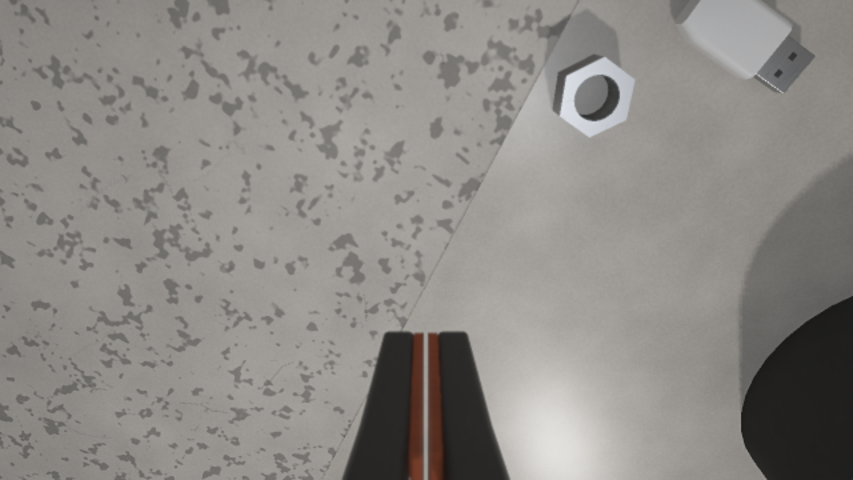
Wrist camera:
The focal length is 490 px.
Q: What distance lies between the spot at x=263, y=47 and the tips of the gripper? Measure in millimetres. Reply in plain English.
A: 101 millimetres, roughly.
Q: Hey, is the hand aimed at the nut to within about 29 millimetres? (yes/no)
A: no
Q: Teleop check: in the wrist view, should I jog up or down to line up with the plug, and how far? Measure in millimetres. Reply in plain English.
A: 62 millimetres up in the tool frame.
Q: To line the hand up with the spot at x=143, y=479, how far left or right, and how far up or down? Measure in millimetres. Reply in plain English.
A: Slide 126 millimetres left and 120 millimetres down.
Q: How far must you still advance to be level with the nut? Measure in millimetres. Reply in plain English.
A: 59 millimetres from the fingertips.
Q: how much do i slide the jaws over and up or down so they're lined up on the spot at x=631, y=220
Measure in millimetres. Reply in plain English.
A: Correction is 69 millimetres right and 6 millimetres up.
Q: The plug, left or right of the fingertips, and how much? Measure in millimetres. Reply in plain English.
A: Should be 87 millimetres right.
